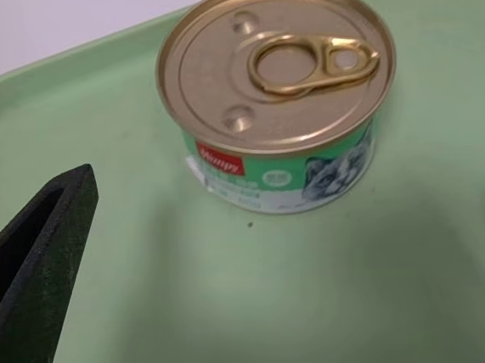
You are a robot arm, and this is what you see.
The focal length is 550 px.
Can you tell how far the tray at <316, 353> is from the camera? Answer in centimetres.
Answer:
The depth is 14.6 centimetres.
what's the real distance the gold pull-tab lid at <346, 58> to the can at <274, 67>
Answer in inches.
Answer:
About 0.8 inches.
